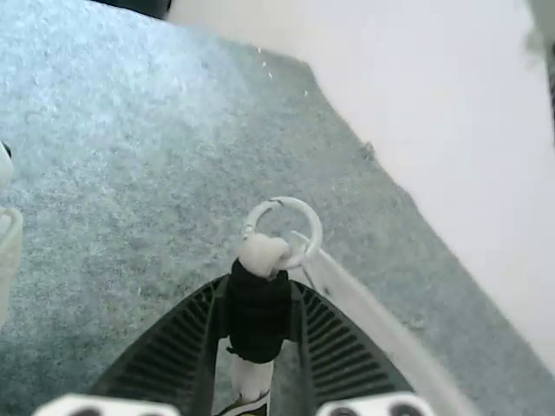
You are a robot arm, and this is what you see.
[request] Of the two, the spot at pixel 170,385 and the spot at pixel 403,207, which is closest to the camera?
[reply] The spot at pixel 170,385, by the look of it.
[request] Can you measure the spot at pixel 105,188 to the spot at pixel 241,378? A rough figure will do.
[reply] approx 9 inches
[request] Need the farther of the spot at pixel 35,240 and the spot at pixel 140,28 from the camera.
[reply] The spot at pixel 140,28 is deeper.
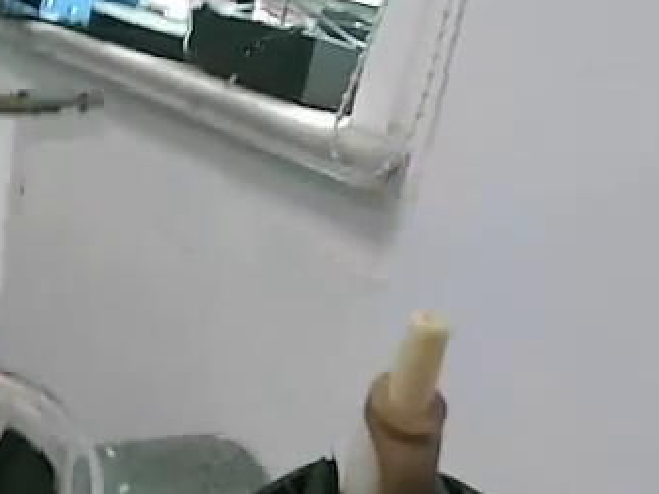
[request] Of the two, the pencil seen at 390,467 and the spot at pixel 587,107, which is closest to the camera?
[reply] The pencil seen at 390,467, by the look of it.
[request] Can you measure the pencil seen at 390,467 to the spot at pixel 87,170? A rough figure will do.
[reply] approx 31 inches
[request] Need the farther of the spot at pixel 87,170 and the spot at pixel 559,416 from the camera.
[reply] The spot at pixel 87,170 is deeper.
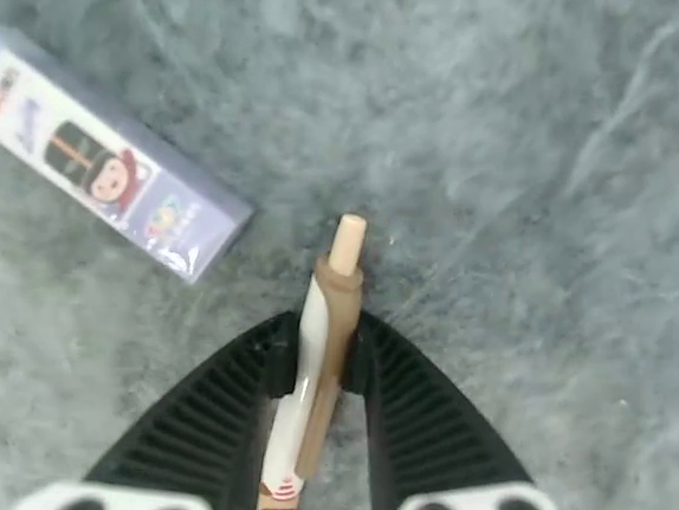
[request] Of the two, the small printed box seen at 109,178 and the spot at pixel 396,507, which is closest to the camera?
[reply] The spot at pixel 396,507, by the look of it.
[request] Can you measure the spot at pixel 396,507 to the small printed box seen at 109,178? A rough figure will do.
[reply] approx 3 inches
